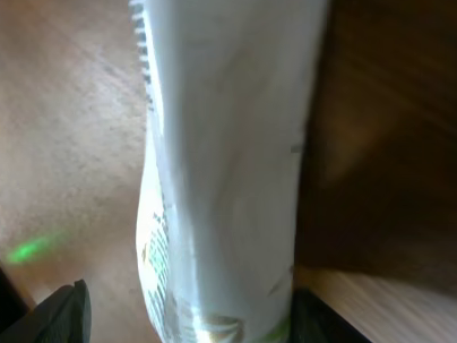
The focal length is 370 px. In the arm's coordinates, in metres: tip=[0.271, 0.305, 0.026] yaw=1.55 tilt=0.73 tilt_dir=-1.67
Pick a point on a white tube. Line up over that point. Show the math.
White tube: pixel (215, 142)
Going straight down, the gripper lands at: (252, 251)
Error right in the picture: about 0.009 m (measured parallel to the ground, though from here the point appears left of the landing spot)
Error up in the picture: about 0.046 m
Picture right, in the arm's axes = (cos(yaw), sin(yaw)) = (cos(1.55), sin(1.55)) = (0.021, 1.000)
Picture up, in the arm's axes = (-sin(yaw), cos(yaw)) = (-1.000, 0.021)
Move = error right * picture right + error up * picture up = 0.009 * (0.021, 1.000) + 0.046 * (-1.000, 0.021) = (-0.046, 0.010) m
New position = tip + move = (0.271, 0.305) + (-0.046, 0.010) = (0.225, 0.315) m
Length of the move = sqrt((-0.046)^2 + 0.010^2) = 0.047 m
Already lined up (within 0.02 m)? 0.047 >= 0.02, so no
